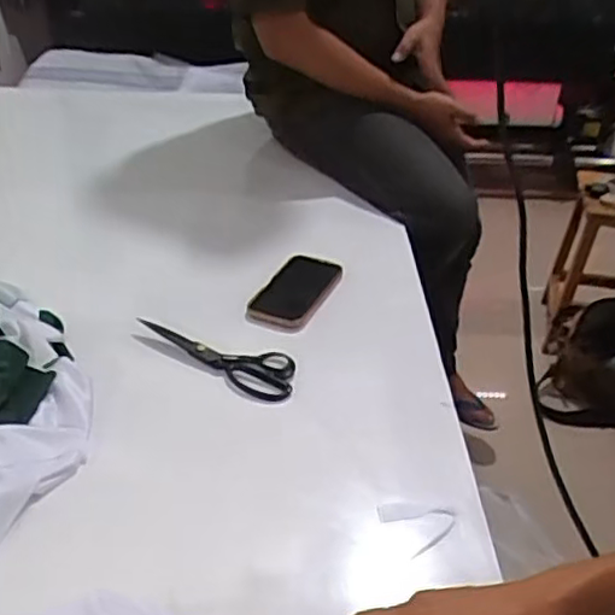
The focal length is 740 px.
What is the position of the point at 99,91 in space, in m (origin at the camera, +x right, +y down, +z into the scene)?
(-0.529, -0.550, 1.863)

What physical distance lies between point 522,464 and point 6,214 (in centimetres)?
137.9

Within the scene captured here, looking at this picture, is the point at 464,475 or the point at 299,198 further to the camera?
the point at 299,198

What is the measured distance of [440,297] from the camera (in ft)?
5.805

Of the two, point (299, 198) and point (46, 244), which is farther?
point (46, 244)

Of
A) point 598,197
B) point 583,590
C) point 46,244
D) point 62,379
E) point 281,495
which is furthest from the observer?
point 598,197

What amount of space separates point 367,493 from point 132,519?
0.757 feet

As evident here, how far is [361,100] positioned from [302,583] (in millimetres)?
884

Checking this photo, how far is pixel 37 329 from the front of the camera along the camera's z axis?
877mm

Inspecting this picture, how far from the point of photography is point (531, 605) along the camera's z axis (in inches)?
17.14

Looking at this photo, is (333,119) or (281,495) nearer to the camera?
(281,495)

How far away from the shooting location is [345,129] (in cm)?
125.1

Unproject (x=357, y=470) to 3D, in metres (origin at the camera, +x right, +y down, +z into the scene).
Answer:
(0.052, 0.168, 0.769)

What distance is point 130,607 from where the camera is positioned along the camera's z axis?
0.628 metres

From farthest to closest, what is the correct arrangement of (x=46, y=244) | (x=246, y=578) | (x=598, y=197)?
(x=598, y=197) > (x=46, y=244) > (x=246, y=578)

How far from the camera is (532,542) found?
1794 mm

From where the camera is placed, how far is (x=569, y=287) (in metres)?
2.404

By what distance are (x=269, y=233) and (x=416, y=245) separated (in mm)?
255

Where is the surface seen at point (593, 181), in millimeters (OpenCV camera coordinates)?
(878, -387, 2282)

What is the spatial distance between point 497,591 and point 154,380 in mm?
504

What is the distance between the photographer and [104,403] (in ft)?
2.648

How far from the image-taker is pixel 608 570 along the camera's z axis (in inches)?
17.21

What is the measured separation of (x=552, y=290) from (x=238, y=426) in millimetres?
2117
